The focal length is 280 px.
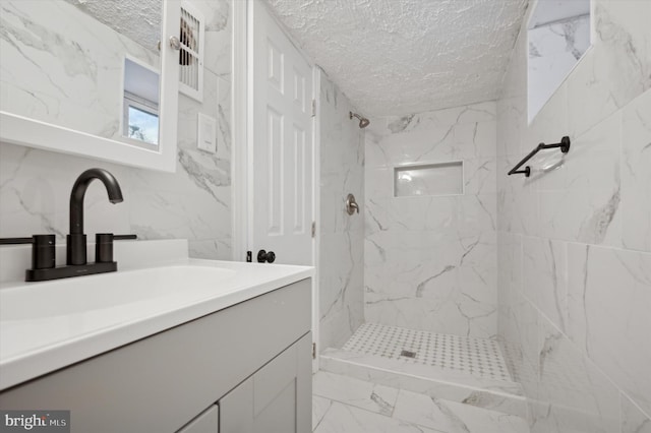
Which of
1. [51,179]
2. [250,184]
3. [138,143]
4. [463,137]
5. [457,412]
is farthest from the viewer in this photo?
[463,137]

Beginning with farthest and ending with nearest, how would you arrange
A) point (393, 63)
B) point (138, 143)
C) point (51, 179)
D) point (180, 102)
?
point (393, 63), point (180, 102), point (138, 143), point (51, 179)

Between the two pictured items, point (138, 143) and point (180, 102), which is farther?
point (180, 102)

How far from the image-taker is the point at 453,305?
100 inches

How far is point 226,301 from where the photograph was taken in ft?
1.65

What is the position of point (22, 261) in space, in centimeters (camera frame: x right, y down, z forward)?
(-66, 10, 61)

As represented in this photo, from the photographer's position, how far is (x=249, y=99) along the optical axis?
1.28 m

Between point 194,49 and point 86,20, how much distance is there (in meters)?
0.38

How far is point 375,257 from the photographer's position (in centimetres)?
283

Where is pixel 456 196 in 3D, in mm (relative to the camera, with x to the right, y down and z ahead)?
(1193, -181, 2557)

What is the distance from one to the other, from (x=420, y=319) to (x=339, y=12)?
2.50 meters

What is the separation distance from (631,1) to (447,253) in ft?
7.18

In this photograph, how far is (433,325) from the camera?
102 inches

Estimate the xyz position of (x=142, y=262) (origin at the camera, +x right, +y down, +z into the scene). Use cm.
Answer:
(-55, 14, 85)

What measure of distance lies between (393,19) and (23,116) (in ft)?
5.13

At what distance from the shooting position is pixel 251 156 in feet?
4.20

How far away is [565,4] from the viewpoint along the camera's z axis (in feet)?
4.08

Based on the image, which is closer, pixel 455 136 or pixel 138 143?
pixel 138 143

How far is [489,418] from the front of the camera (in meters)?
1.47

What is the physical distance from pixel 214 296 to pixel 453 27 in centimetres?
180

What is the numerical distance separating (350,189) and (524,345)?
1622mm

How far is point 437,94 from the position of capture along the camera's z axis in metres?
2.31
